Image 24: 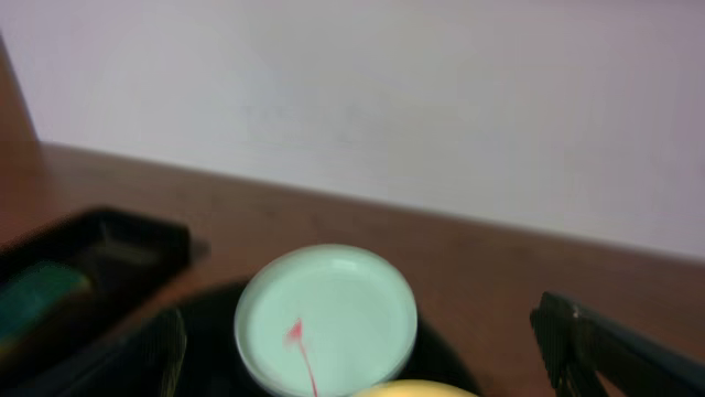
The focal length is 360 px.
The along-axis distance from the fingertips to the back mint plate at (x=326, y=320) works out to 21.8cm.
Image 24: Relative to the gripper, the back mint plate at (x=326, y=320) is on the left.
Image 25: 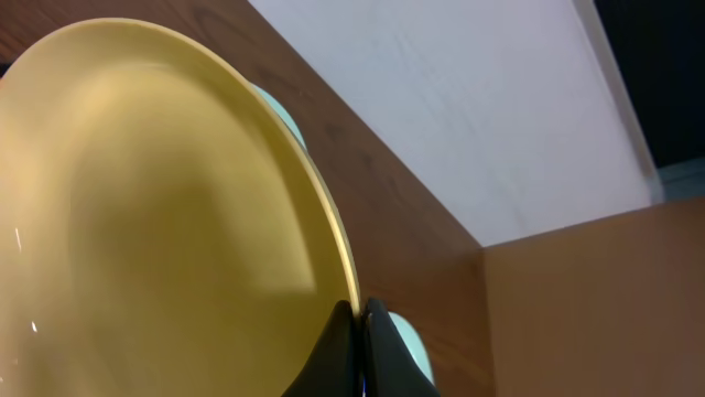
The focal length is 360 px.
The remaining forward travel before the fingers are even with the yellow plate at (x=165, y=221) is 3.9cm.
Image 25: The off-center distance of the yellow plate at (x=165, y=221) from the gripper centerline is 6.5cm left.
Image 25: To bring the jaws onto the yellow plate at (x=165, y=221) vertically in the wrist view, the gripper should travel 1.1cm up.
